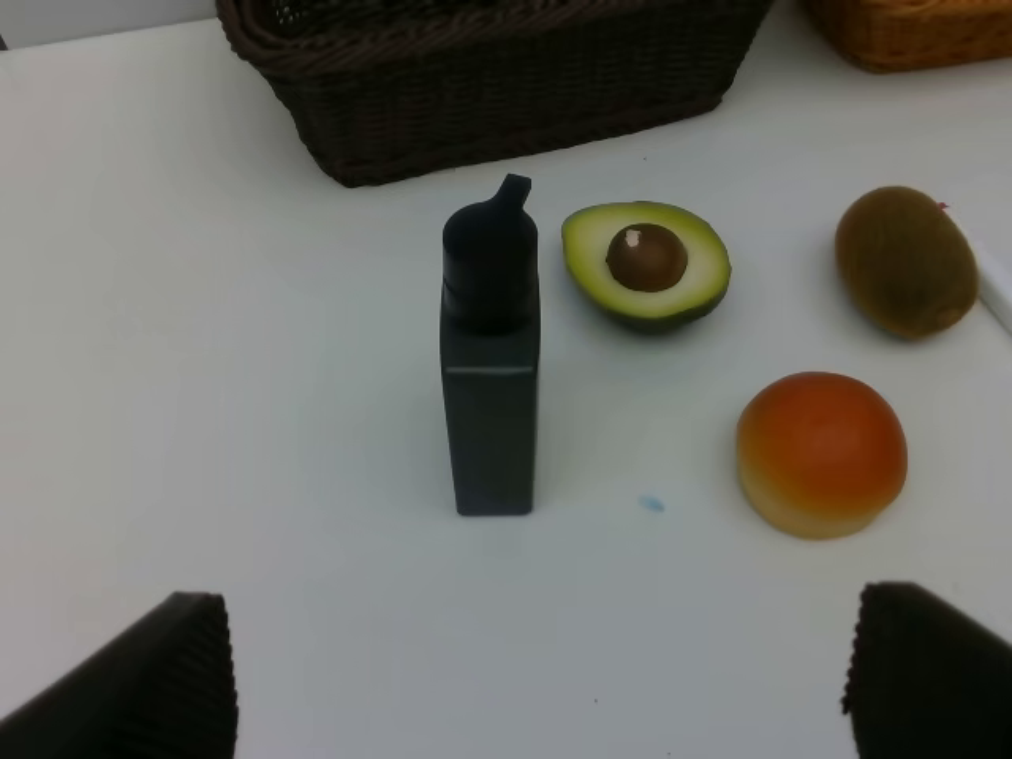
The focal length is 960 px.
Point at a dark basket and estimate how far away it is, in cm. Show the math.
Position in the image: (506, 94)
Edges: (275, 94), (723, 94)
Size in pixels = 723 - 275 = 448 px
Real size ≈ 26.2 cm
Depth = focal length · real size / size in pixels = 960 · 26.2 / 448 = 56.1 cm
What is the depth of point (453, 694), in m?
0.38
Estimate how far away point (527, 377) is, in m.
0.32
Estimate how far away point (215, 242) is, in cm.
53.7
